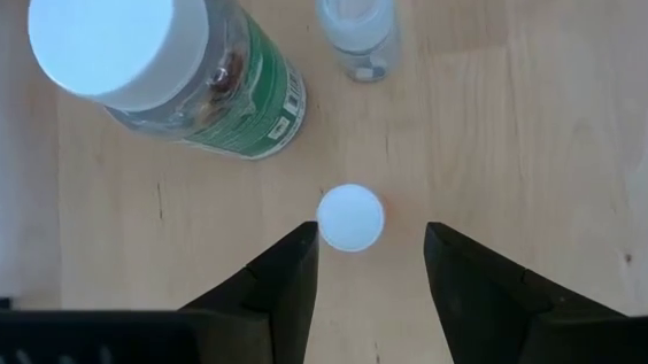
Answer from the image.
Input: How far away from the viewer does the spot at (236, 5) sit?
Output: 13.6 cm.
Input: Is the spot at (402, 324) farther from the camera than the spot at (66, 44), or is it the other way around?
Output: Looks like the spot at (402, 324).
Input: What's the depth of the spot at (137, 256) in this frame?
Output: The depth is 23.0 cm.
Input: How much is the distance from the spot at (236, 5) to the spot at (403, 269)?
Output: 14.8 cm or so.
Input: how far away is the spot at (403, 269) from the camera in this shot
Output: Approximately 19.8 cm.
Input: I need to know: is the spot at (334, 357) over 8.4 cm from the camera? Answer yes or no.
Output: yes
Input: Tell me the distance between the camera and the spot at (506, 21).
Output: I'd estimate 19.3 cm.
